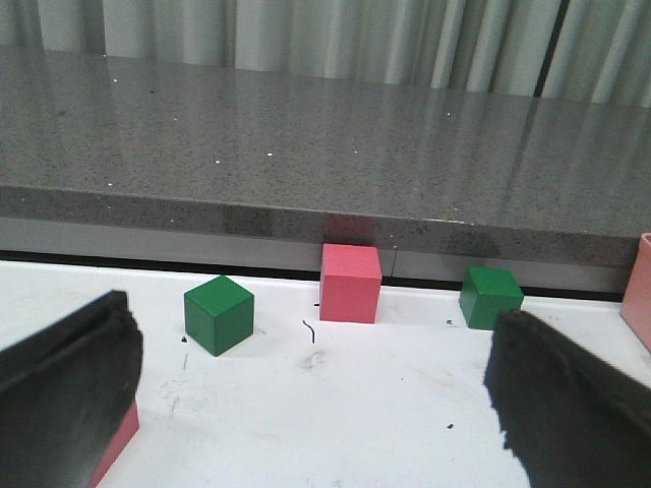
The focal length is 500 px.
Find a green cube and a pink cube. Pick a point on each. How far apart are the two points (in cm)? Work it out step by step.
Green cube: at (218, 305), depth ~ 45.9 cm
Pink cube: at (351, 275), depth ~ 50.0 cm
Difference in the image plane ~ 12.7 cm
Depth difference = 50.0 - 45.9 = 4.1 cm
Total distance = sqrt(difference in the image plane**2 + depth difference**2) = sqrt(12.7**2 + 4.1**2) = 13.3 cm
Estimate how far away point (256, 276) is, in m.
0.591
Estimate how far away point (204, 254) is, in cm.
57.5
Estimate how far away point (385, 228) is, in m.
0.551
